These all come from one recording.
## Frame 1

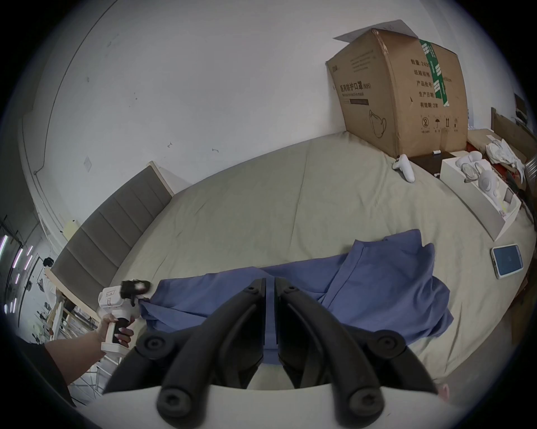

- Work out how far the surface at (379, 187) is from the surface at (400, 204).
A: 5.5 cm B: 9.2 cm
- B
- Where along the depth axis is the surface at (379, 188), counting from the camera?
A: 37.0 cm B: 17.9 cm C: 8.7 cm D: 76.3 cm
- A
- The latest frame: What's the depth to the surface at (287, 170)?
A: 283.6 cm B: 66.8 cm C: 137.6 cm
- B
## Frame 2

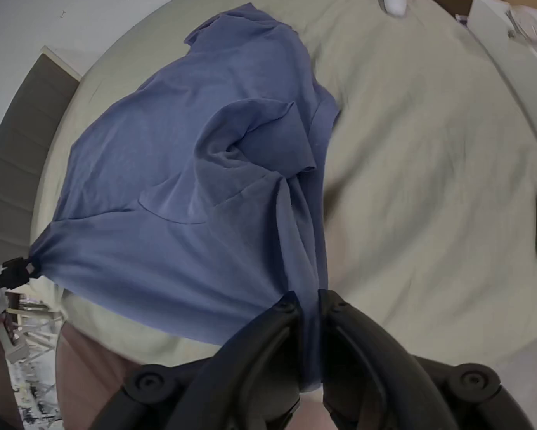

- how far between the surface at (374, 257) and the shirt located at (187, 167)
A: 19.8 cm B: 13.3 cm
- A
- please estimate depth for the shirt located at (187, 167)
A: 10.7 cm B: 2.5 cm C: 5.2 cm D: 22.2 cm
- D
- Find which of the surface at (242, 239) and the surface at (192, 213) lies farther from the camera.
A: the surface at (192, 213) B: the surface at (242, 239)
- A
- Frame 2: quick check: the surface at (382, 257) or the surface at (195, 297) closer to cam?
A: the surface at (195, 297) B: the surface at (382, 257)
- B
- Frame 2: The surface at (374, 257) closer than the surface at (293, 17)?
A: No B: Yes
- B
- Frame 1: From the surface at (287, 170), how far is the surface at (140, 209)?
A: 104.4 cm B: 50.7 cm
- A
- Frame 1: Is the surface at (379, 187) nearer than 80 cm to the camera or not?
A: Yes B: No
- A
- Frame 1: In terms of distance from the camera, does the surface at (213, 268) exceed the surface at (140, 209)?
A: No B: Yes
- A
